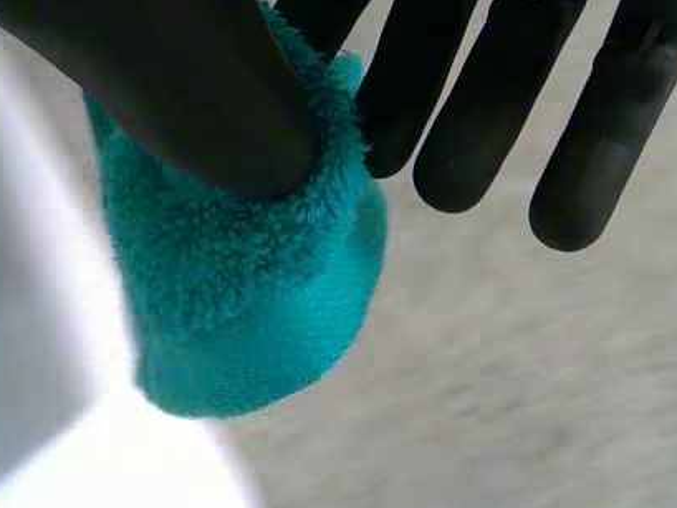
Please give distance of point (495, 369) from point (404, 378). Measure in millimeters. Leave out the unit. 81
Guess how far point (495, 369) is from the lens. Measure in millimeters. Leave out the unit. 575
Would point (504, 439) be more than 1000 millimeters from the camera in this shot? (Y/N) N
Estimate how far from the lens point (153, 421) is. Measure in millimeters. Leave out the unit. 495
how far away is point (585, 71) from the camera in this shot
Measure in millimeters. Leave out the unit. 521
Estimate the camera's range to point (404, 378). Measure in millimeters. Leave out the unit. 579
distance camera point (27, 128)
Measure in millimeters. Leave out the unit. 521
